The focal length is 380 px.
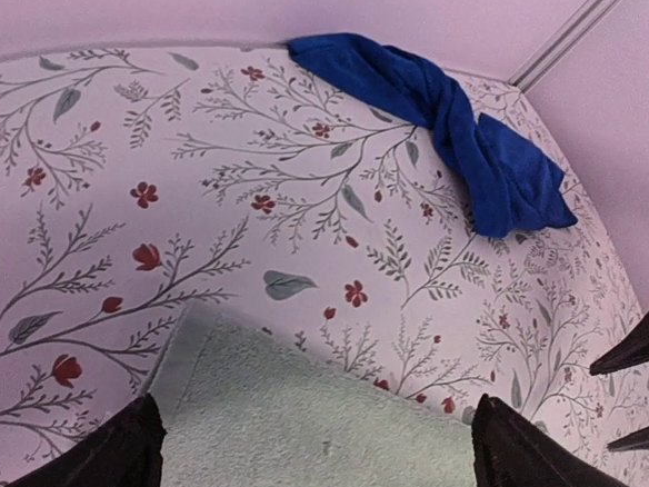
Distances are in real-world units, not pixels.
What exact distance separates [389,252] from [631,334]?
0.203m

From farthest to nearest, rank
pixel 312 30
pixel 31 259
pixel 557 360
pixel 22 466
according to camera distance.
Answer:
pixel 312 30, pixel 557 360, pixel 31 259, pixel 22 466

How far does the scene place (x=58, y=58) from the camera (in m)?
0.211

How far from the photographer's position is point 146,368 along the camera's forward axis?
16.5 centimetres

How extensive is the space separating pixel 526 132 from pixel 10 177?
1.905 ft

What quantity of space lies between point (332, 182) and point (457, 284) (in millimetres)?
123

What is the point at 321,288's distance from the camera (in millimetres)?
228

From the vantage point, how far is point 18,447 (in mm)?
119

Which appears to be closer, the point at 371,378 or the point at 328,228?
the point at 371,378

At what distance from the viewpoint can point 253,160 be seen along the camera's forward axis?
24.8 cm

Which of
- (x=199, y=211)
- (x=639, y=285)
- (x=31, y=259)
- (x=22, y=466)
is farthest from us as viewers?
(x=639, y=285)

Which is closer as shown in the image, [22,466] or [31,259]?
[22,466]

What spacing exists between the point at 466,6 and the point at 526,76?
0.902 ft

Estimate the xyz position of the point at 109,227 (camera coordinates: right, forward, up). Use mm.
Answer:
(-118, 186, 8)

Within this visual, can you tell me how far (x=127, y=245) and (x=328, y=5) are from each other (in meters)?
0.285

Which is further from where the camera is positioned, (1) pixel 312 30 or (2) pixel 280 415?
(1) pixel 312 30

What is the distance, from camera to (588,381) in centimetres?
31.0

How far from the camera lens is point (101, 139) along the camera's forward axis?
20.4cm

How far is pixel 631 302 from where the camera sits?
43.5 cm

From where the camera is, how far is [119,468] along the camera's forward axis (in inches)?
2.70

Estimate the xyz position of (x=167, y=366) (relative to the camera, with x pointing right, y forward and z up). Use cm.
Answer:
(-7.0, 15.4, -5.6)

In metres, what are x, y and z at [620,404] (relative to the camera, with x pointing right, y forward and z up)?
(0.349, 0.326, -0.192)

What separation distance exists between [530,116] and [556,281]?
308mm
